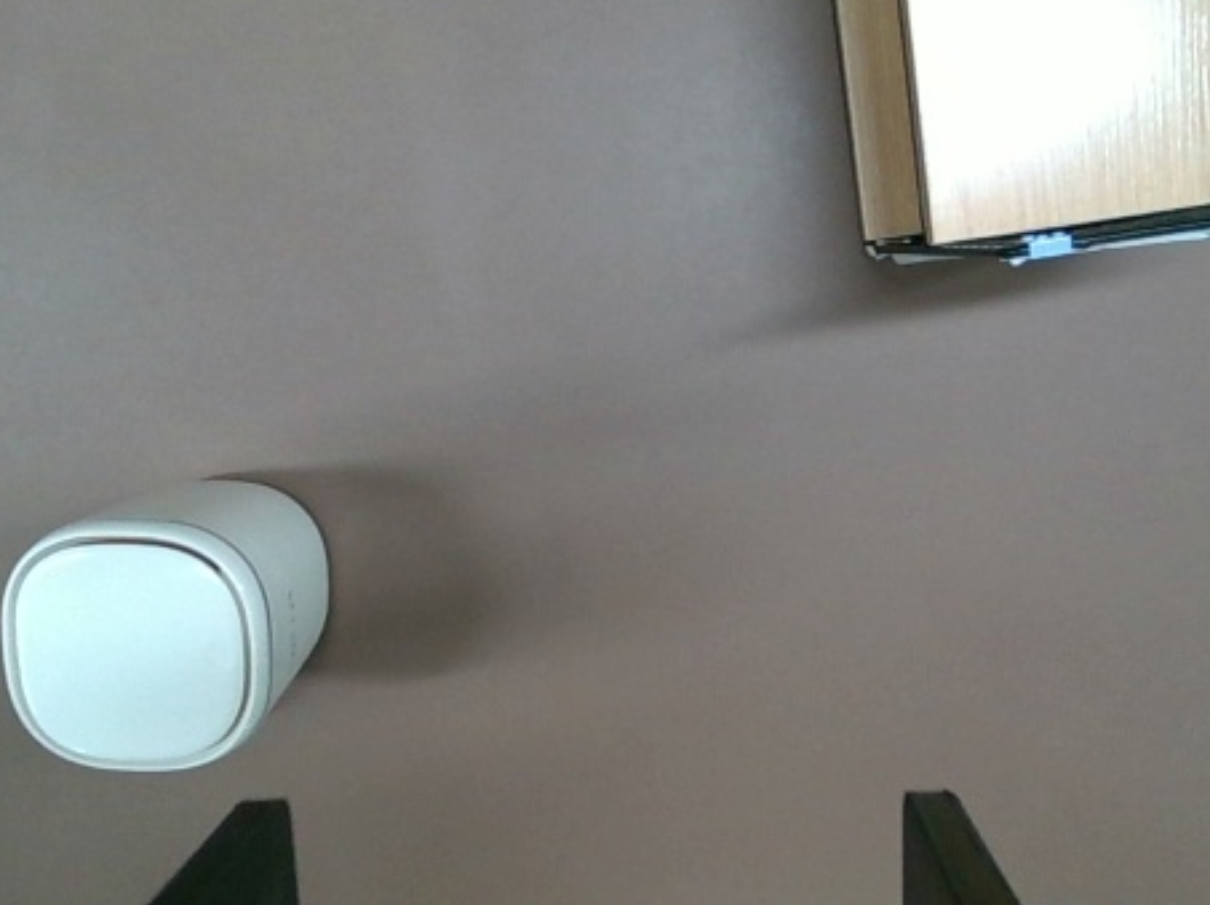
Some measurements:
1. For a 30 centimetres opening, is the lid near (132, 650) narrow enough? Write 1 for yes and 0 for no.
1
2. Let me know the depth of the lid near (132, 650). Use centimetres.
roughly 50.9 centimetres
